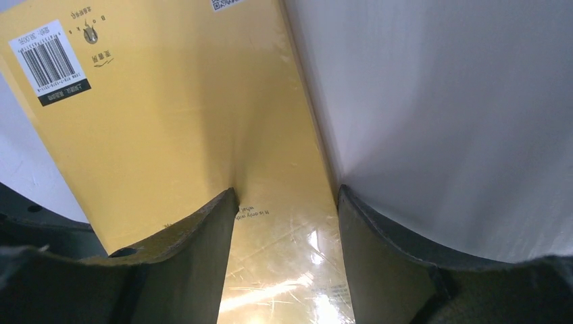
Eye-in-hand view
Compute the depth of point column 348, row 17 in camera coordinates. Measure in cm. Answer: 10.0 cm.
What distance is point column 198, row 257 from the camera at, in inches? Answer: 3.4 in.
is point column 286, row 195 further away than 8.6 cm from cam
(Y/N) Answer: Y.
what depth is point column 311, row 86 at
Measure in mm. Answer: 131 mm.
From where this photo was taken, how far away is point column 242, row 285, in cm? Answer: 17.9 cm.
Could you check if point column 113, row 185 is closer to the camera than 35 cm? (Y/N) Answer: Y.
